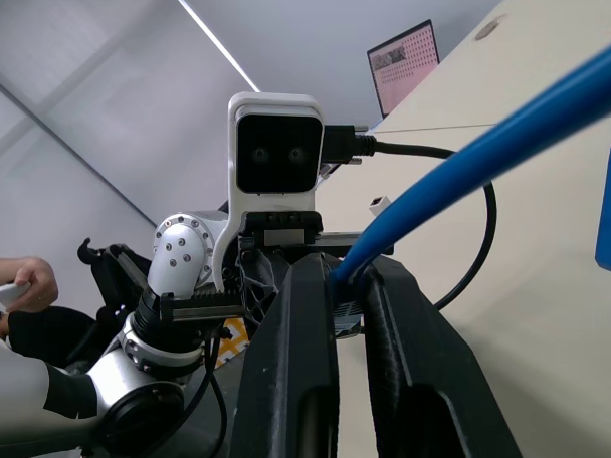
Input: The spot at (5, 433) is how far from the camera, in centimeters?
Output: 25.4 centimeters from the camera.
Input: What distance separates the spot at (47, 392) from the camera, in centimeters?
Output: That's 27.5 centimeters.
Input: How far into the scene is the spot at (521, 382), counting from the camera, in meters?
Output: Maybe 0.224 meters.
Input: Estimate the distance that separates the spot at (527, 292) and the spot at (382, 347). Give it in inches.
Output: Approximately 9.4 inches.
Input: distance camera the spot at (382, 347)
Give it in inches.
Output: The spot at (382, 347) sits about 2.6 inches away.
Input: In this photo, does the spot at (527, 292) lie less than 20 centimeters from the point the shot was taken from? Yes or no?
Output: no
